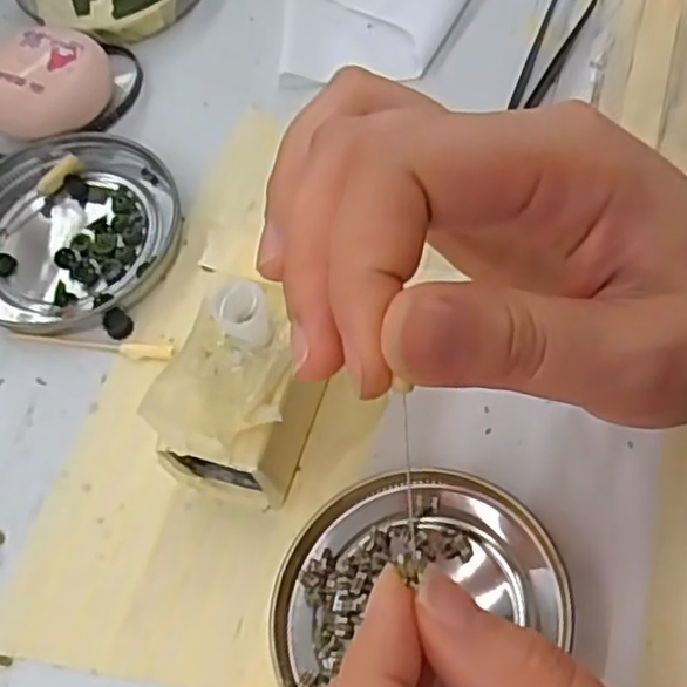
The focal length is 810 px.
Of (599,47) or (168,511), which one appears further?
(599,47)

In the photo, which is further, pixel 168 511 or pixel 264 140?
pixel 264 140

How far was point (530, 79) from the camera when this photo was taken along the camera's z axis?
0.307 meters

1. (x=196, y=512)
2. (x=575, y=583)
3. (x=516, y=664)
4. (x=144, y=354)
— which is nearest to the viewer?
(x=516, y=664)

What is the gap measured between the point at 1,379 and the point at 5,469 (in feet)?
0.103

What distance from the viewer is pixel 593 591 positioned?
0.218 metres

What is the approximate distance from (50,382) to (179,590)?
0.276 feet

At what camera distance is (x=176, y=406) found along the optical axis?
0.225m

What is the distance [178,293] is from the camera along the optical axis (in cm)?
28.7

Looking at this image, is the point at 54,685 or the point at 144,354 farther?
the point at 144,354

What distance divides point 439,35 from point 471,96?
30mm

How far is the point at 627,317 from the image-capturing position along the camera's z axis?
0.514 feet

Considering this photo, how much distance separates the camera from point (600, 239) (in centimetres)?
15.9

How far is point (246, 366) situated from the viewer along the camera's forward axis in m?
0.232

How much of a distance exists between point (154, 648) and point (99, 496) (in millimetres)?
50

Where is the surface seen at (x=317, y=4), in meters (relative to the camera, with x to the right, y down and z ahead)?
(-0.009, -0.138, 0.339)

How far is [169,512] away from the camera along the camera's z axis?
25.3 centimetres

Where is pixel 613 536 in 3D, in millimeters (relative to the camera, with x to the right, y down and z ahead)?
(77, 55, 222)

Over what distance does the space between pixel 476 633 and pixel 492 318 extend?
0.058 m

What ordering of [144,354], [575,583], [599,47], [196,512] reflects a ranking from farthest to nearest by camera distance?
1. [599,47]
2. [144,354]
3. [196,512]
4. [575,583]

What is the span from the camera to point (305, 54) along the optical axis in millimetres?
326

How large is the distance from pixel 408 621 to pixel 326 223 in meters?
0.076

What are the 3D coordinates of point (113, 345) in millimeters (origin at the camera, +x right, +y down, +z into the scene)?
(-74, 1, 281)
